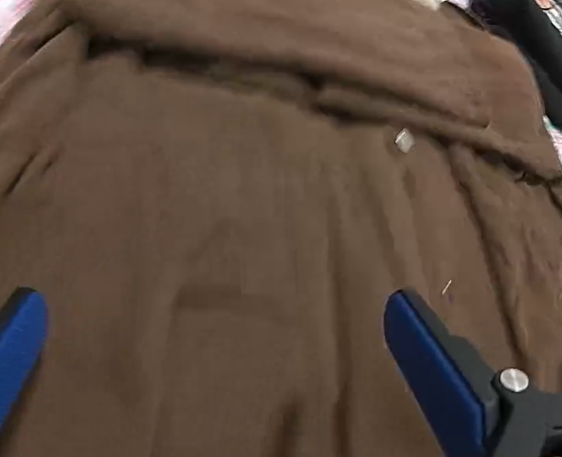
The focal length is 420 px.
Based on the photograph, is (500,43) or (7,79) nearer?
(7,79)

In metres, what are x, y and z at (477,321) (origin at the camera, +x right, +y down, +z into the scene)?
(0.126, 0.060, 0.244)

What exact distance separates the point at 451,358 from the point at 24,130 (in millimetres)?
170

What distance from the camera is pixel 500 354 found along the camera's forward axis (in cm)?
23.8

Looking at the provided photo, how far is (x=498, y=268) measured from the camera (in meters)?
0.274

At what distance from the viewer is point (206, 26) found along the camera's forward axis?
0.212 m

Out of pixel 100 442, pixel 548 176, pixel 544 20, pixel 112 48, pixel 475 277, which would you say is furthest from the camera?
pixel 544 20

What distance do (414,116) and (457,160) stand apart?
2.02 inches

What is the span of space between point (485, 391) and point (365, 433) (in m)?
0.109

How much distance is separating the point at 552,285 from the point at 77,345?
339mm

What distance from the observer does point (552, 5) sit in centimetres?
131.0

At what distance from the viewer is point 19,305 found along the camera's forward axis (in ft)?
0.301

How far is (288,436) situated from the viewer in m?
0.152

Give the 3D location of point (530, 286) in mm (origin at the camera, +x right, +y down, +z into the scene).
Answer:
(194, 48, 284)

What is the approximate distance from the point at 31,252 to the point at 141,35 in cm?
12.7

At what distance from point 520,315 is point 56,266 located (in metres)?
0.279

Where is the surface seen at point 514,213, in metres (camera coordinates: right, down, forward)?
(0.198, -0.008, 0.317)

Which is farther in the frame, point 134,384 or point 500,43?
point 500,43

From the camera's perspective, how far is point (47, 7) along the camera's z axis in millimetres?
165

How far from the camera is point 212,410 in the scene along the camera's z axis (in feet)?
0.469

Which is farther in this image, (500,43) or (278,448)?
(500,43)

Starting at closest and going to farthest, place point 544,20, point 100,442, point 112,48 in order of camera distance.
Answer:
point 100,442
point 112,48
point 544,20

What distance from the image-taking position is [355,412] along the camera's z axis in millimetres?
170
